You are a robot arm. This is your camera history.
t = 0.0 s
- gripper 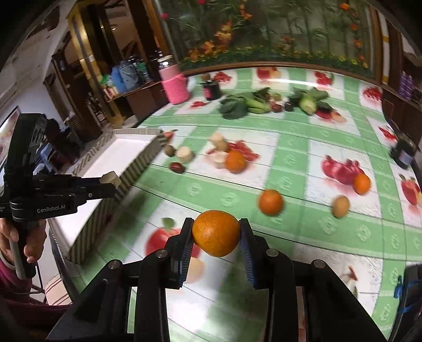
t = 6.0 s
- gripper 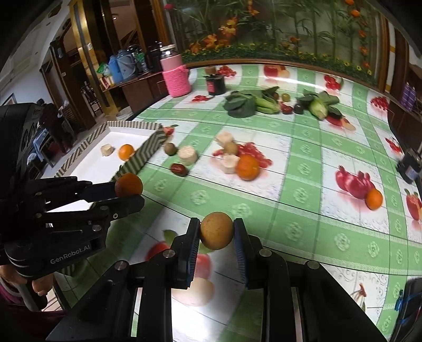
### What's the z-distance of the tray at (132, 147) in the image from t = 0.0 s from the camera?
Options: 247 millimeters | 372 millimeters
372 millimeters

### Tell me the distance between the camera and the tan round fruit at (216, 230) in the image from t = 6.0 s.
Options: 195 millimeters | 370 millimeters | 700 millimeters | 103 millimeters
103 millimeters

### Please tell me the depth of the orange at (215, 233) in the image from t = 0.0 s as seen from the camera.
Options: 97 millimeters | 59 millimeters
97 millimeters

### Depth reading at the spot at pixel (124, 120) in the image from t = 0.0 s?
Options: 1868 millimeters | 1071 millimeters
1868 millimeters

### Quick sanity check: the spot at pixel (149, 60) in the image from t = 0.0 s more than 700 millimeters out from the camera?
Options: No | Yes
Yes

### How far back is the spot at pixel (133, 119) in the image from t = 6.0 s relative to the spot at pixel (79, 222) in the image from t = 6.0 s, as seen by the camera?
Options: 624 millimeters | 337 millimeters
337 millimeters

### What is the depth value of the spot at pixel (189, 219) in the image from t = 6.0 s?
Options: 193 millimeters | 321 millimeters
193 millimeters

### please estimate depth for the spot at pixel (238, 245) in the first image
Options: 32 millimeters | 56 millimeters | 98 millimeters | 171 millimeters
171 millimeters

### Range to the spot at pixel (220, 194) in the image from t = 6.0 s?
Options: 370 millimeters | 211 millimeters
211 millimeters

